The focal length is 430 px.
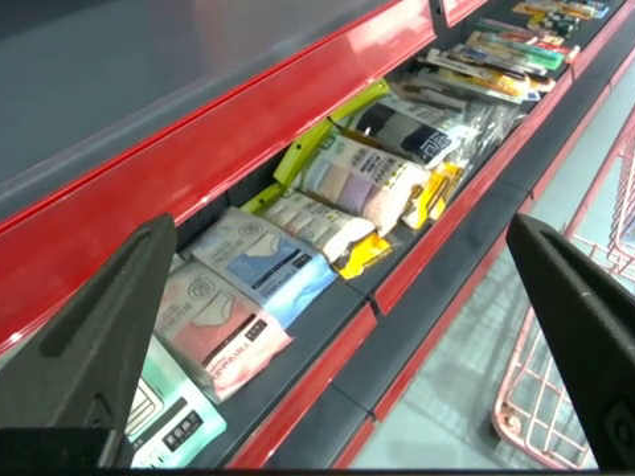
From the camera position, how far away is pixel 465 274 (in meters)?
1.099

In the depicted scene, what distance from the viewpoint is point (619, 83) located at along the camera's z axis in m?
1.920

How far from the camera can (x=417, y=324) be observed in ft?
3.307

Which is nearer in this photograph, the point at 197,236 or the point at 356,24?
the point at 356,24

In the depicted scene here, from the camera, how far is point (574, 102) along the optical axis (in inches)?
61.28

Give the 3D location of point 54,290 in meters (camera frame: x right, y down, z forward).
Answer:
(-0.102, 0.020, 0.164)

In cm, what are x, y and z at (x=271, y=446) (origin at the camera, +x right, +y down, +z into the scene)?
(-5.5, 25.3, 51.7)

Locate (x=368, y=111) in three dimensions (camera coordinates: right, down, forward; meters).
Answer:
(0.089, -0.221, 0.762)

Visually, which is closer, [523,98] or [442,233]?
[442,233]

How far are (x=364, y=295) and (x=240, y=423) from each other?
244 millimetres

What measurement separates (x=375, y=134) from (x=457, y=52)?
0.540m

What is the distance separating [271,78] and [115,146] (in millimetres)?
87

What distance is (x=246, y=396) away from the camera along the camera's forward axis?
52.0 cm

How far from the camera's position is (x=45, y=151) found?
0.167 metres

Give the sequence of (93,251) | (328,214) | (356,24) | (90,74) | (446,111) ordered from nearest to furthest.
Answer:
(93,251)
(90,74)
(356,24)
(328,214)
(446,111)

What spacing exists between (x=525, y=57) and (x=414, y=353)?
0.757 m

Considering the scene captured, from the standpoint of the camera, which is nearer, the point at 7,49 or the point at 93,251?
the point at 93,251

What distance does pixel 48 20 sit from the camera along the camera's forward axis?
268 millimetres

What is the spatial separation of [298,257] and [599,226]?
1257 millimetres

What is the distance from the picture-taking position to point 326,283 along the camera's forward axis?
0.622 meters

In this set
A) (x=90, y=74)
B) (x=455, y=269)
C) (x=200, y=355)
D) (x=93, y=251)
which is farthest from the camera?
(x=455, y=269)

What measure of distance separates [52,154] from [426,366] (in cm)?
103.4

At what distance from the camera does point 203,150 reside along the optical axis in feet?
0.657
